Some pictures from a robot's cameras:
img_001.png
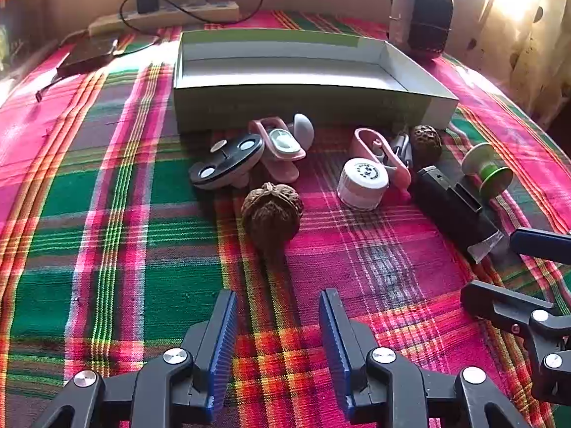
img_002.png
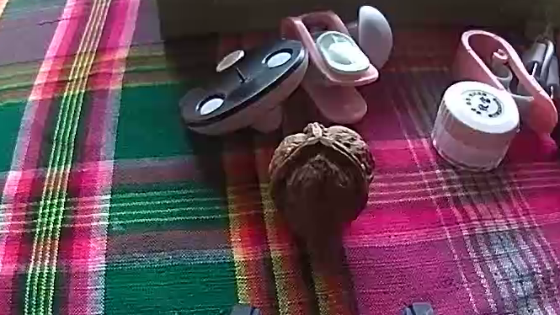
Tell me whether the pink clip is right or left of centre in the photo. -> Right.
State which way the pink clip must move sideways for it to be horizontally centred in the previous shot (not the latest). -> Left.
